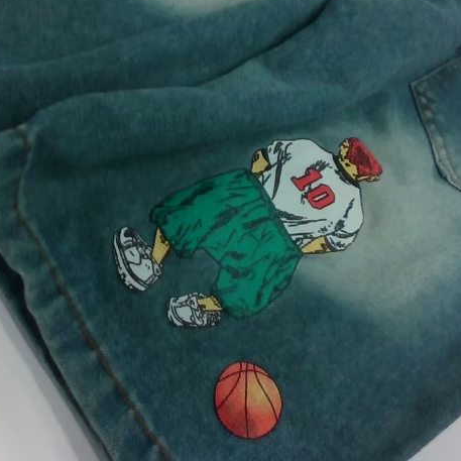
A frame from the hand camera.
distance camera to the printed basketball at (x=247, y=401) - 0.223 m
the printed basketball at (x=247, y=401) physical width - 0.026 m
